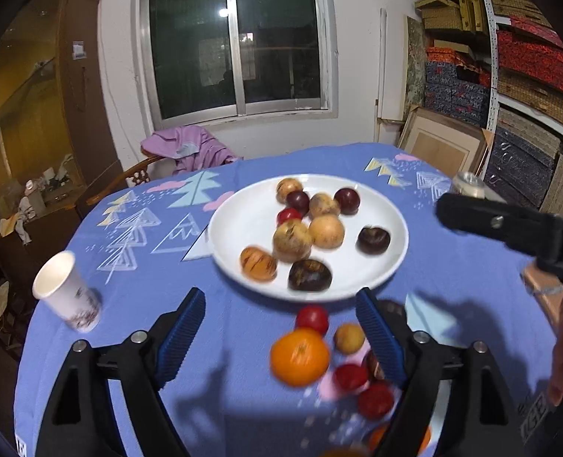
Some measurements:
<question>Pixel x=454, y=296 is how far from the camera?</question>
<answer>around 20.7 cm</answer>
<question>How much further from the lens than pixel x=280, y=308 is pixel x=436, y=129?</question>
<answer>around 80.6 cm</answer>
<question>How far from pixel x=454, y=296 is pixel x=280, y=308?</question>
<answer>around 21.1 cm</answer>
<question>What's the depth to pixel x=210, y=194?</question>
<answer>around 41.5 cm</answer>
<question>Which is further into the scene, pixel x=140, y=240 or pixel x=339, y=276?</question>
<answer>pixel x=140, y=240</answer>
<question>Give me the range from the camera to pixel x=317, y=216.</question>
<answer>around 30.4 cm</answer>
<question>distance pixel x=339, y=276 and pixel x=210, y=194</question>
<answer>around 28.9 cm</answer>
